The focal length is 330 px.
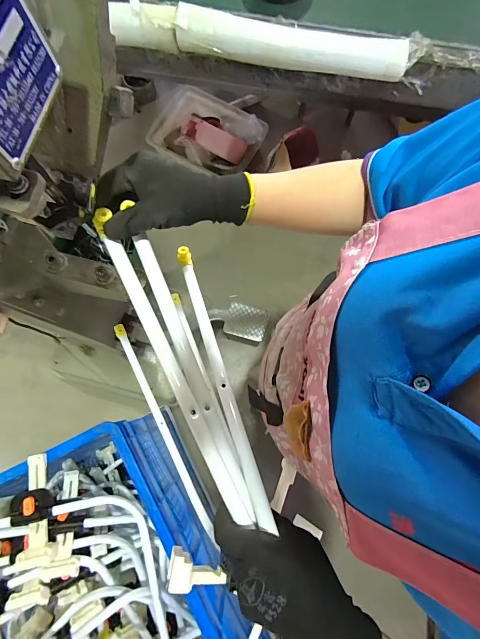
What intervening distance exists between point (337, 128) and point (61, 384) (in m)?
1.888

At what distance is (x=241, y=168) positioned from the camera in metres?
1.582

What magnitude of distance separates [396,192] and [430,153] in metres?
0.037

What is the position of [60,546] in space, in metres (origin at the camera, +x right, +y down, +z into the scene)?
(-0.361, 0.456, 0.669)

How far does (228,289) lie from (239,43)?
886mm

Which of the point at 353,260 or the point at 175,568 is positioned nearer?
the point at 353,260

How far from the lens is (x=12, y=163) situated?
18.0cm

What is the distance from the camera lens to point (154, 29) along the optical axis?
0.705 meters

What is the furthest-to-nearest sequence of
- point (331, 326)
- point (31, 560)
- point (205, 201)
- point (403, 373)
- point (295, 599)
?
point (31, 560) → point (205, 201) → point (295, 599) → point (331, 326) → point (403, 373)

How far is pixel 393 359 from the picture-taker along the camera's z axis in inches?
8.07

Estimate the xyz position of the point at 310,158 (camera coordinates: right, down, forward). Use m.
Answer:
(0.283, -0.650, 1.344)

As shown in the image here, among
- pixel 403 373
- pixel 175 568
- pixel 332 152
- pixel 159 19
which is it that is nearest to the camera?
pixel 403 373

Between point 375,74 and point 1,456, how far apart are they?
1754 mm

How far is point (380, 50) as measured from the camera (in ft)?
2.253

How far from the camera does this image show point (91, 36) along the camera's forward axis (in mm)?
217

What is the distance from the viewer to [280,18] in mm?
710

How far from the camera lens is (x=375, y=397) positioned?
8.17 inches

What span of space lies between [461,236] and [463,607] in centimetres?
20.0

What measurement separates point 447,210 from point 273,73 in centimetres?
76.1

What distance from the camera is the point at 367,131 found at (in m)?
1.834

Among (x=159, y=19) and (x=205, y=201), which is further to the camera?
(x=159, y=19)

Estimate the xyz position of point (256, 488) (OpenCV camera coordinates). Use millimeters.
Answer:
(16, 171, 336)

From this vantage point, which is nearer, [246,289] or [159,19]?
[159,19]
